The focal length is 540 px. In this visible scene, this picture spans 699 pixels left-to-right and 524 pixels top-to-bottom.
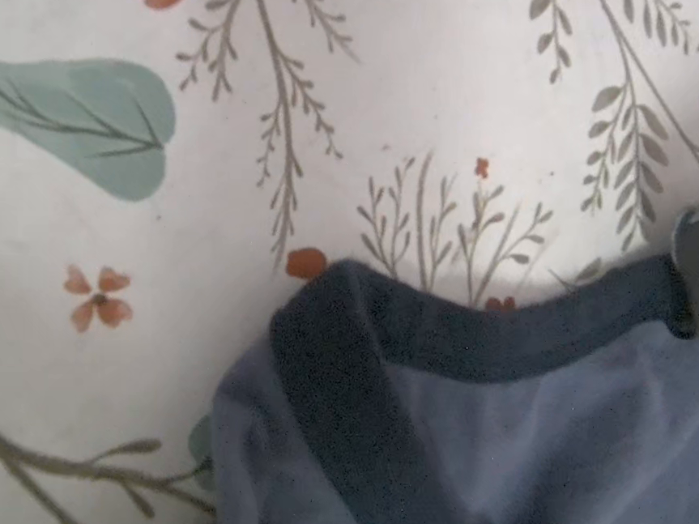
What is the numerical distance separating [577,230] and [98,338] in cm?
10.7

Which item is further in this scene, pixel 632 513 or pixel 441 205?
pixel 632 513

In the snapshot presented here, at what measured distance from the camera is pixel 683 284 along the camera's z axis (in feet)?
0.486

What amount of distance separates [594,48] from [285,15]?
0.076 metres

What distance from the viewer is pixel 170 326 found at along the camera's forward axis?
87 millimetres

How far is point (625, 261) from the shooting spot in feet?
0.476

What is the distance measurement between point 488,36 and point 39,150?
89 mm

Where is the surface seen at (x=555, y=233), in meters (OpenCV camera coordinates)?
(0.044, -0.006, 0.132)

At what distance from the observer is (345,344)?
0.100 m

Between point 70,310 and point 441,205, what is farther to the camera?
point 441,205

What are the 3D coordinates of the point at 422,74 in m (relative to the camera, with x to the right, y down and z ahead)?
(0.013, -0.034, 0.109)

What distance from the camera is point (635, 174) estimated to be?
0.144 metres

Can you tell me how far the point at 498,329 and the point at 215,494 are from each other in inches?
2.58

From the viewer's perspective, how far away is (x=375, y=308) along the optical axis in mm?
106

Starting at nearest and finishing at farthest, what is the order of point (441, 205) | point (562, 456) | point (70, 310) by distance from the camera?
point (70, 310), point (441, 205), point (562, 456)

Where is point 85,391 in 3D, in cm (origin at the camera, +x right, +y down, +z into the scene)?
(-4.2, 1.9, 8.0)

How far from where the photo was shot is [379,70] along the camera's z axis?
10.4 centimetres

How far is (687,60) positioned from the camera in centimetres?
15.0

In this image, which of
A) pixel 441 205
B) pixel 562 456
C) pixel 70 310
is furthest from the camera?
pixel 562 456

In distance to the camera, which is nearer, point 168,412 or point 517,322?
point 168,412

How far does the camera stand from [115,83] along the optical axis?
0.079 m

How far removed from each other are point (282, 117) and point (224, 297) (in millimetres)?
31

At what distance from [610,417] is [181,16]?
0.127 meters
